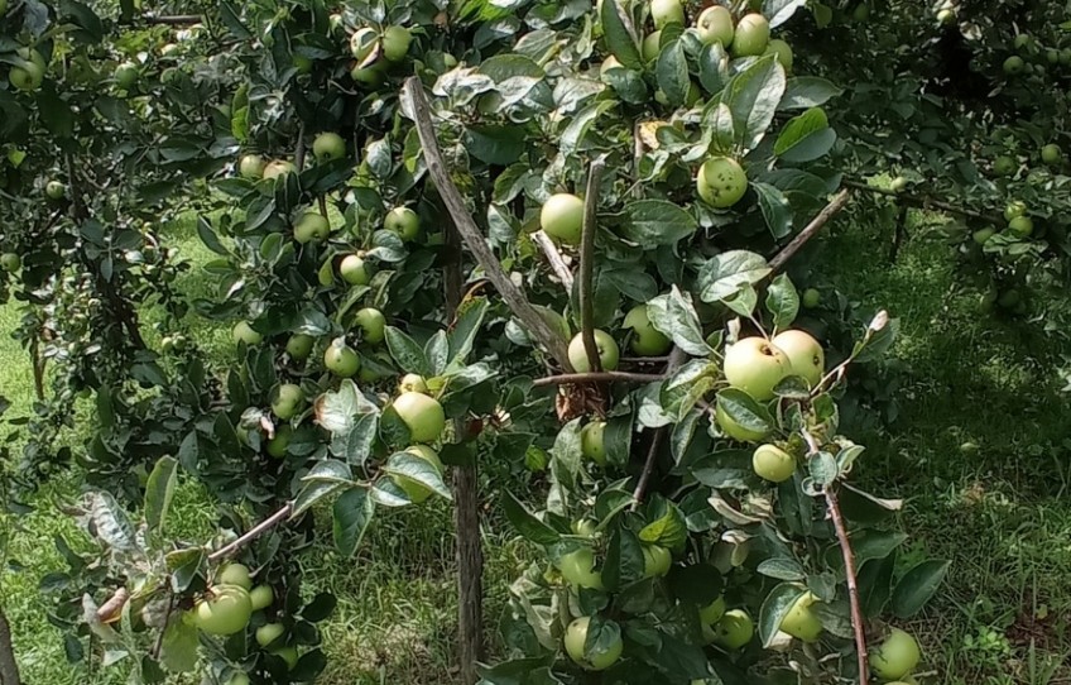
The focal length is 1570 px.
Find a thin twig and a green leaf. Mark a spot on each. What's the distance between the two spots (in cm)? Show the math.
Thin twig: pixel (472, 230), depth: about 179.0 cm
Green leaf: pixel (656, 223), depth: about 174.8 cm
Offset across the image: about 20.5 cm
Depth offset = 179.0 - 174.8 = 4.2 cm
Total distance = sqrt(offset across the image^2 + depth offset^2) = sqrt(20.5^2 + 4.2^2) = 20.9 cm
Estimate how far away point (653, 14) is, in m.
1.94
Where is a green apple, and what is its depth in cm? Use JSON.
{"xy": [755, 367], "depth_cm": 156.1}
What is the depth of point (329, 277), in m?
2.28
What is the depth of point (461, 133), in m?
2.06
